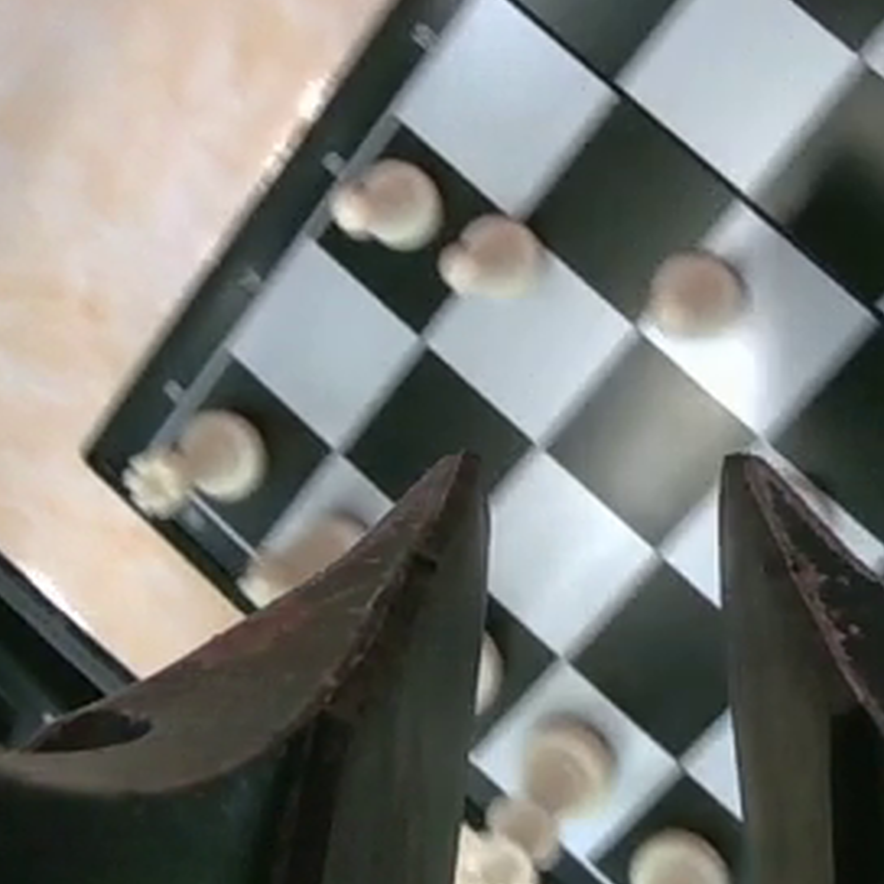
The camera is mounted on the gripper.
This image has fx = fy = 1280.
> What's the actual width across the white pawn seen at x=388, y=203? Tell me briefly.
Close to 17 millimetres.
> Camera distance of the board? Tell me briefly.
Roughly 227 millimetres.
